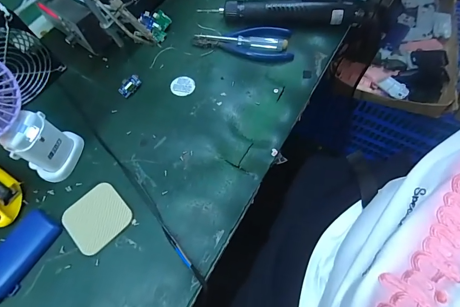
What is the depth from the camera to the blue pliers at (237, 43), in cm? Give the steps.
Edge pixels: (193, 43), (288, 43)
Physical size across the view ≈ 14.6 cm
Size in the image = 288 - 193 = 95 px
Focal length ≈ 300 px
Distance from the camera = focal length * physical size / size in the image = 300 * 14.6 / 95 = 46.1 cm
